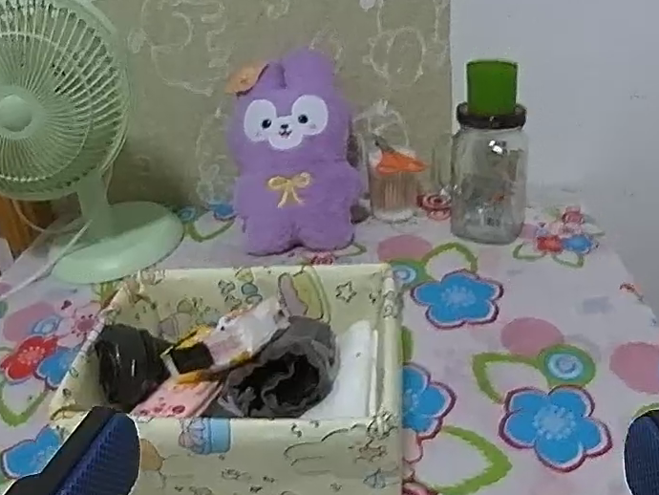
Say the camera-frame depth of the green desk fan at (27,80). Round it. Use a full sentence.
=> The estimated depth of the green desk fan at (27,80) from the camera is 44 cm.
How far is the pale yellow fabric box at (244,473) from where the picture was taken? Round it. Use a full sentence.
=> Looking through the camera, the pale yellow fabric box at (244,473) is about 29 cm away.
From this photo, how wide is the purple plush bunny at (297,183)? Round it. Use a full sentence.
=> The estimated width of the purple plush bunny at (297,183) is 12 cm.
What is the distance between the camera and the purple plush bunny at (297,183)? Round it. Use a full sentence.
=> Seen from the camera, the purple plush bunny at (297,183) lies at a depth of 60 cm.
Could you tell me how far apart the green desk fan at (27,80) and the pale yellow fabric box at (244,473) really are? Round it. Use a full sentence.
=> Measured point to point, the green desk fan at (27,80) and the pale yellow fabric box at (244,473) are 39 cm apart.
